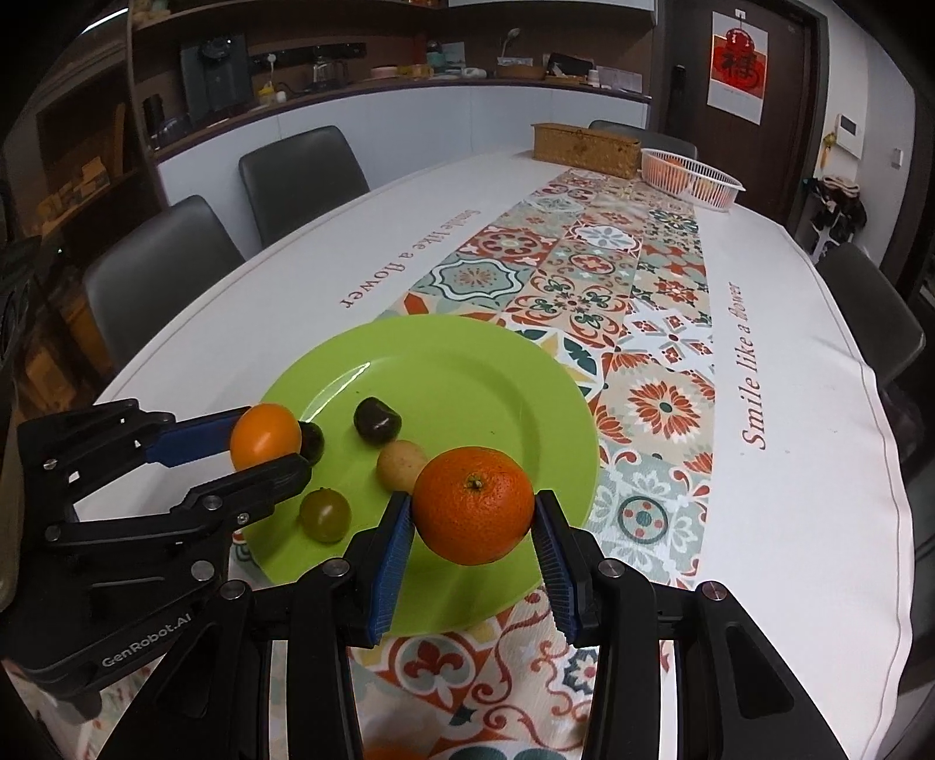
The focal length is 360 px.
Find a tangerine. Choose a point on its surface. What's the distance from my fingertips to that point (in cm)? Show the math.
Where the fingertips would meet: pixel (476, 501), depth ≈ 12.9 cm
Tangerine: pixel (474, 506), depth ≈ 10.2 cm
Ahead = object depth - fingertip depth = 10.2 - 12.9 = -2.7 cm
Right of the fingertips ≈ -0.1 cm
Down from the fingertips ≈ -0.6 cm
Distance = √(ahead² + right² + down²) = √((-2.7)² + (-0.1)² + (-0.6)²) = 2.8 cm
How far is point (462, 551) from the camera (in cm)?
10.4
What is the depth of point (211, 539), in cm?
8.0
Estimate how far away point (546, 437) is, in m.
0.205
